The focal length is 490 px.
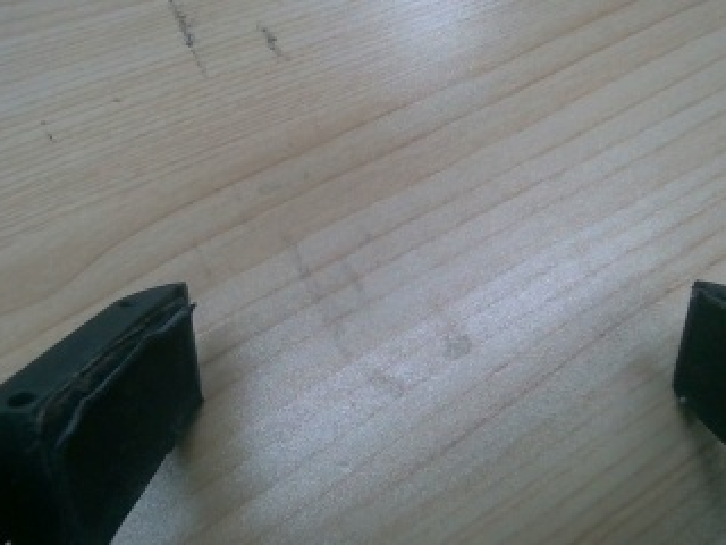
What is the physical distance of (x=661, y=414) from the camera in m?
0.092

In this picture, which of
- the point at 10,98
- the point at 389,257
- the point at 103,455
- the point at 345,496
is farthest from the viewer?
the point at 10,98

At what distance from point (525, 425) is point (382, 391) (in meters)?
0.028

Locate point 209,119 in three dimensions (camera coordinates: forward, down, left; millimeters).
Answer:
(129, -40, 40)

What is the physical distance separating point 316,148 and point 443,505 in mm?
85

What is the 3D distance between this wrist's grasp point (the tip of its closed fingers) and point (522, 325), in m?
0.022

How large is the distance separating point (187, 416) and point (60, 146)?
82 mm

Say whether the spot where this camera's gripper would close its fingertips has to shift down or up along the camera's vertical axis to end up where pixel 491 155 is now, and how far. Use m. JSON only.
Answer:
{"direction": "up", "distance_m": 0.035}

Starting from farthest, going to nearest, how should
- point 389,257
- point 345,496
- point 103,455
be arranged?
point 389,257, point 345,496, point 103,455

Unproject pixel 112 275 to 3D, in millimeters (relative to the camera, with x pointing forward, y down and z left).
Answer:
(110, 1, 55)

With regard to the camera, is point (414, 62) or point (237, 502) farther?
point (414, 62)

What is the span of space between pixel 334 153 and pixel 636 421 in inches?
3.48

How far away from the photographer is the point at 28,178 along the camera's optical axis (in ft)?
0.402

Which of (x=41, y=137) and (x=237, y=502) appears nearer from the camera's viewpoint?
(x=237, y=502)

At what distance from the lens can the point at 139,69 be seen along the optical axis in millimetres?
138

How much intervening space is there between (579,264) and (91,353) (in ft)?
0.307

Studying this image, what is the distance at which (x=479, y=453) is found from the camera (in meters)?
0.090

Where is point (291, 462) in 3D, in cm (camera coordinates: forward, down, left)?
(9.1, 3.5, 1.3)

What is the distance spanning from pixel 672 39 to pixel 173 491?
168 millimetres

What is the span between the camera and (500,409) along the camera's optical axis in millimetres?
94

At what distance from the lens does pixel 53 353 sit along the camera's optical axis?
65 millimetres

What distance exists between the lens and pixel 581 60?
13.3cm

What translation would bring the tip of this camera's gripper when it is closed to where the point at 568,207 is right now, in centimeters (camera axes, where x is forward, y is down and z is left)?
(0.1, -2.2, -3.3)

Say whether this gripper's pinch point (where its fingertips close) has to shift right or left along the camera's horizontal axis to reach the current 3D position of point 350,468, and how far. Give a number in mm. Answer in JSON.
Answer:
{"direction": "left", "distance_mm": 17}

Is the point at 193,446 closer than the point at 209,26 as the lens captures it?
Yes

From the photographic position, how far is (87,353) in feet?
0.213

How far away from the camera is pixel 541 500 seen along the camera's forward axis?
0.086m
